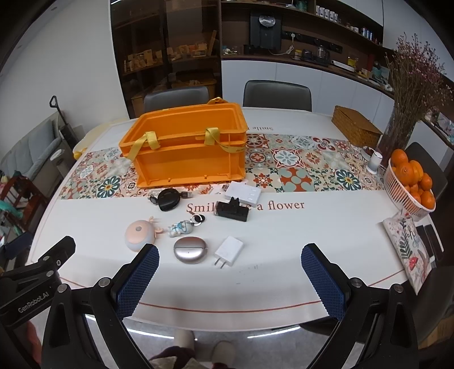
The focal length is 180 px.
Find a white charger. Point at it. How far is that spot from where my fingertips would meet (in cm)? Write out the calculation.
Where the fingertips would meet: pixel (231, 243), depth ≈ 12.9 cm
White charger: pixel (229, 250), depth ≈ 30.0 cm
Forward = object depth - fingertip depth = 30.0 - 12.9 = 17.1 cm
Right of the fingertips ≈ -0.2 cm
Down from the fingertips ≈ 6.1 cm
Straight-line distance = sqrt(forward^2 + right^2 + down^2) = sqrt(17.1^2 + (-0.2)^2 + 6.1^2) = 18.2 cm
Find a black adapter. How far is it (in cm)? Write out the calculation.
Location: (232, 211)
Opposite edges: (216, 204), (248, 211)
Apparent size = sqrt((248 - 216)^2 + (211 - 204)^2) = 33 px
Real size ≈ 7.0 cm
Distance from the camera = focal length * real size / apparent size = 180 * 7.0 / 33 = 38.2 cm
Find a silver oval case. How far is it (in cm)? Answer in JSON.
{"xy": [191, 250], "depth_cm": 29.5}
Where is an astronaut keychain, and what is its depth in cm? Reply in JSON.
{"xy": [182, 228], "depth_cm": 33.0}
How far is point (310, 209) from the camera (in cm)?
38.1
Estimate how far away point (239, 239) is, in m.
0.338
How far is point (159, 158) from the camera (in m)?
0.377
